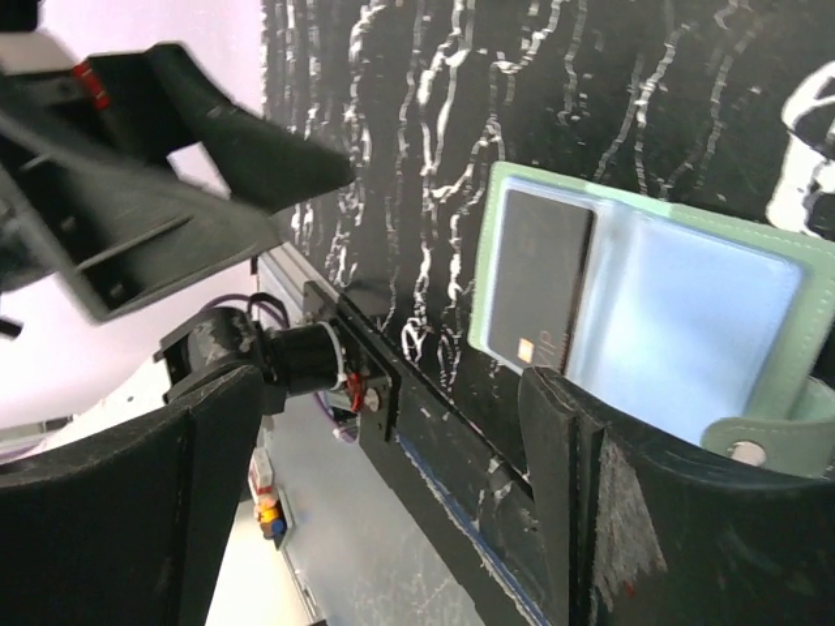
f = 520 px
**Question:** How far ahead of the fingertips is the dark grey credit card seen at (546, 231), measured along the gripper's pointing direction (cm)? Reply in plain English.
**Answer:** Something like 9.3 cm.

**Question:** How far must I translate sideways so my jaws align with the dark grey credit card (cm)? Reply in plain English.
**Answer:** Maybe 6.7 cm right.

